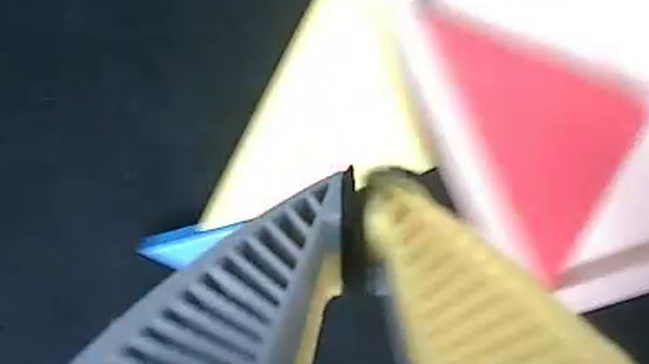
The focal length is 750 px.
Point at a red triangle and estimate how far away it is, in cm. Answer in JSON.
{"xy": [556, 125], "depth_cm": 20.5}
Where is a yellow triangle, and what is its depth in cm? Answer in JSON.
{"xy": [333, 110], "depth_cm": 20.2}
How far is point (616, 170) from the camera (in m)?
0.211
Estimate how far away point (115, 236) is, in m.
0.225
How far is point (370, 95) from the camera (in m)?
0.201
